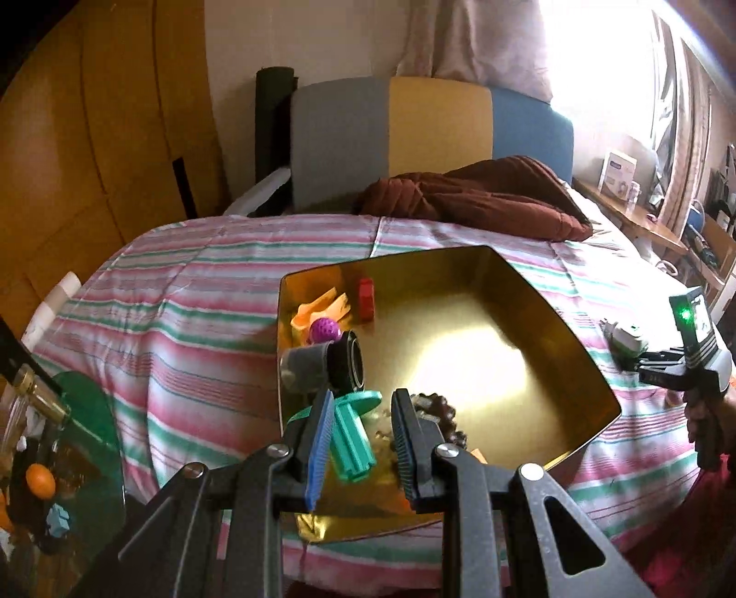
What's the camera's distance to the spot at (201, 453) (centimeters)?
21.4
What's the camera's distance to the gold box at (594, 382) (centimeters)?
19.9
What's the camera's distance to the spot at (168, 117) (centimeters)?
72.6
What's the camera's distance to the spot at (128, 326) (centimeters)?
34.8
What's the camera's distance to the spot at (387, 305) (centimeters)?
34.7
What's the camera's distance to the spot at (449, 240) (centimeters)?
46.5
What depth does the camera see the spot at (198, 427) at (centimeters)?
23.5
